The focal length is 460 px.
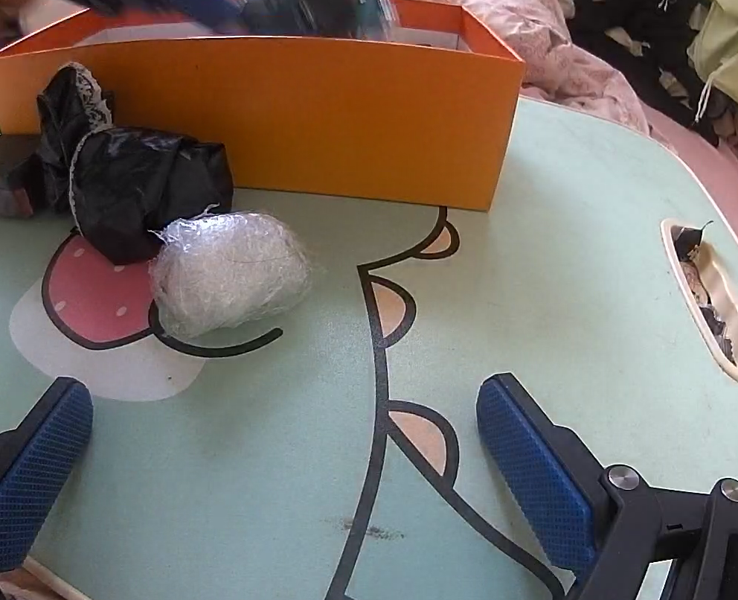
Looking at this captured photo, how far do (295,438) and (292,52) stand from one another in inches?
4.73

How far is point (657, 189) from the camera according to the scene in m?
0.23

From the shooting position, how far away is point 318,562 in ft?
0.29

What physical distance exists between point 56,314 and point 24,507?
0.08 m

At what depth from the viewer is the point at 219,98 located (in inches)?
5.88

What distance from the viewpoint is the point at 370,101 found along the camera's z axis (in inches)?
5.90

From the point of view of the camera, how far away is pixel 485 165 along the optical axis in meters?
0.17

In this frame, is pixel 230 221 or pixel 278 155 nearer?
pixel 230 221

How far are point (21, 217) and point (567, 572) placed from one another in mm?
233

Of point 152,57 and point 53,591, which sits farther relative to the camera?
point 152,57

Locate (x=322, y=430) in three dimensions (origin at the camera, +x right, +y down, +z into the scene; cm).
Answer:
(-1.1, 3.3, 11.4)

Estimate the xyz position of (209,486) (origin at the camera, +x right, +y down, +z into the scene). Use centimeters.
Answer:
(-3.6, 4.5, 9.8)

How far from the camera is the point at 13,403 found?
10.0 cm

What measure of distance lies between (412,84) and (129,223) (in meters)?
0.11

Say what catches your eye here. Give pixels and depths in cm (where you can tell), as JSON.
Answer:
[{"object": "box", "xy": [285, 116], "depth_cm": 15.5}, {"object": "mint cartoon-print table", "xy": [545, 302], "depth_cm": 15.6}, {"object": "slot handle", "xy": [719, 299]}]

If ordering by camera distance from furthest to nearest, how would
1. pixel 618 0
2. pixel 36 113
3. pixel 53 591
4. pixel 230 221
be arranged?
pixel 618 0, pixel 36 113, pixel 230 221, pixel 53 591

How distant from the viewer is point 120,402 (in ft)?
0.36

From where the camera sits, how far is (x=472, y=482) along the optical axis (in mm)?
108
